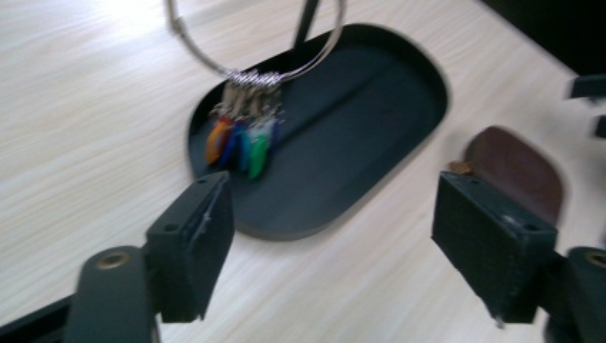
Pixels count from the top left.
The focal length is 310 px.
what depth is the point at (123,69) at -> about 28.9 centimeters
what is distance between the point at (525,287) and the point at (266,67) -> about 27.7 centimeters
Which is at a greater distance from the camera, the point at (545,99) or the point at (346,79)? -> the point at (545,99)
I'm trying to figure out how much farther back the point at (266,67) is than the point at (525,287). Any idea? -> about 23.2 centimeters
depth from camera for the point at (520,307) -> about 6.9 centimeters
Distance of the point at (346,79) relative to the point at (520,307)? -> about 30.6 centimeters
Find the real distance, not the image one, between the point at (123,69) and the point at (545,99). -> about 52.0 centimeters
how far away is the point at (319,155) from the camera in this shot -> about 29.4 centimeters
